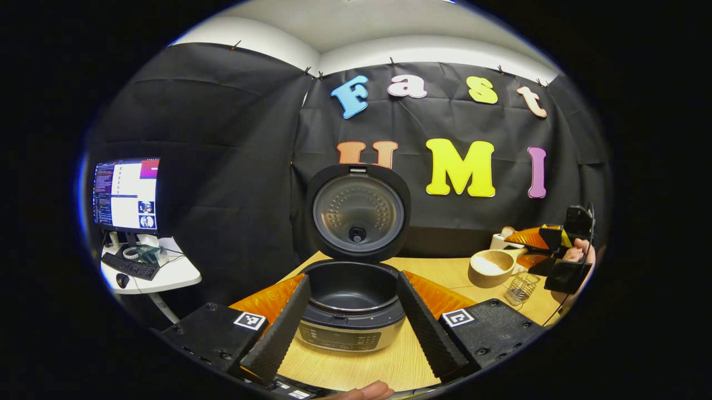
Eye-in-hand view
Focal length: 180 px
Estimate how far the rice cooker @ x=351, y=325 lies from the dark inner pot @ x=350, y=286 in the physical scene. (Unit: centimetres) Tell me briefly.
Approximately 19.6 centimeters.
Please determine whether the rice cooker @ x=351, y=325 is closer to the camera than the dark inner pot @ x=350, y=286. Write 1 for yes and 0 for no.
1
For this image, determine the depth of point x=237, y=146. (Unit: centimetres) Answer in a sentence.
The depth is 67.1 centimeters.
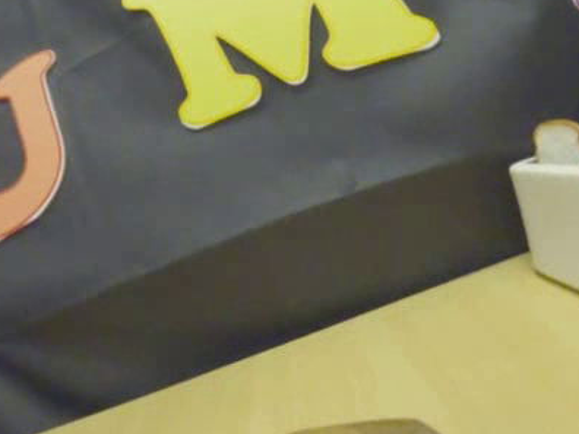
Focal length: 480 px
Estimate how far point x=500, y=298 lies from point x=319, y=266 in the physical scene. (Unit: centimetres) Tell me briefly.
Approximately 24.2 centimeters.
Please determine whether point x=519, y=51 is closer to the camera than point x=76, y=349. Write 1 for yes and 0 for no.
1
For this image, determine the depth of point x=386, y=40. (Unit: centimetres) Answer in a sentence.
The depth is 58.8 centimeters.
